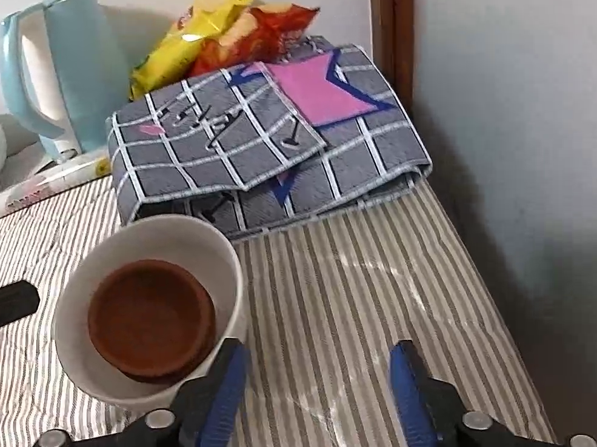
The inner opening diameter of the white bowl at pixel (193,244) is 11.1 centimetres.
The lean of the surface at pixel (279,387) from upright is 90 degrees.
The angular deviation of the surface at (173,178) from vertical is 64 degrees.
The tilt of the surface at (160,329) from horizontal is 14 degrees.
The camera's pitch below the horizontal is 47 degrees.
